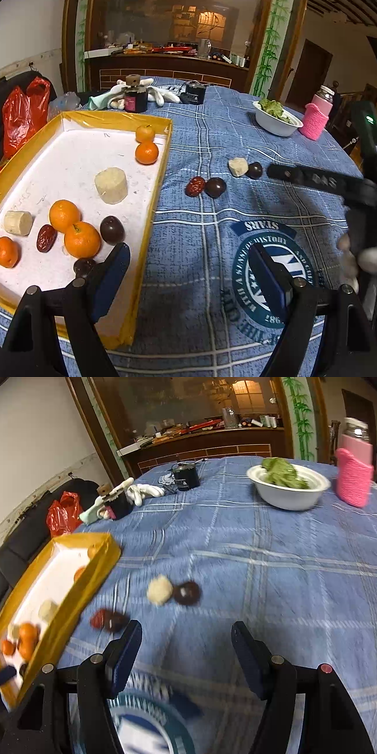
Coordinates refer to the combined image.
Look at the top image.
Question: Along the viewing direction, how far away is point (149, 184) in m?
Answer: 0.235 m.

Question: How far is it from the pale chunk at (237, 166) over to the dark round fruit at (215, 187) in m?
Answer: 0.061 m.

Question: Is the yellow-rimmed white tray at (113, 119) more distant from the camera than 0.23 m?
Answer: Yes.

Question: What depth does the camera see the dark round fruit at (215, 187) at in m?
Answer: 0.230 m.

Question: Give me the depth of the black jar at (135, 99). Use m.
Answer: 0.367 m.

Question: For point (87, 128) and the black box at (194, 93), which is farther from the camera?
Answer: The black box at (194, 93).

Question: Which one's nearer, the pink-sleeved bottle at (317, 116) or the pale chunk at (237, 166)?
Answer: The pale chunk.

Question: distance from camera to point (103, 185) in m?
Answer: 0.183 m.

